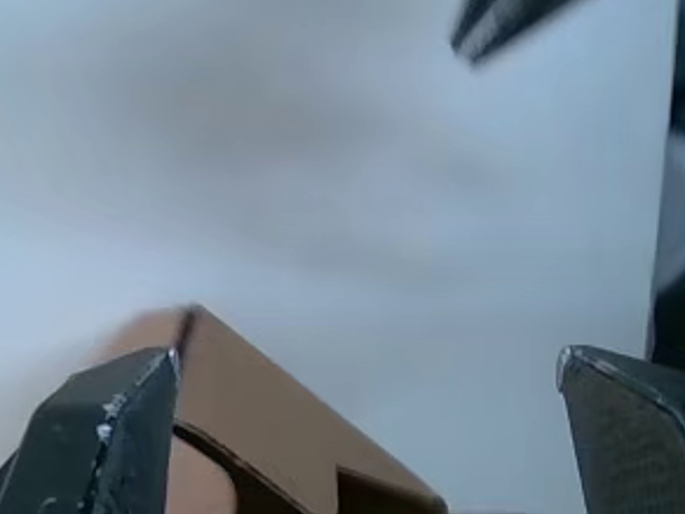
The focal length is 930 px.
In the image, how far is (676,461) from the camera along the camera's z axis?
74 mm

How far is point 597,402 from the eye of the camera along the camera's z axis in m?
0.092

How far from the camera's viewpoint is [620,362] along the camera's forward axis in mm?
93

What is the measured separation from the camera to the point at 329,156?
0.242 m

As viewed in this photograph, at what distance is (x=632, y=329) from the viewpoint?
277mm

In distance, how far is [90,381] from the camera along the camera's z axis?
8.1cm

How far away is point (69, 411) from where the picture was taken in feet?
0.240

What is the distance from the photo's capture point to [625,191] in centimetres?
28.1
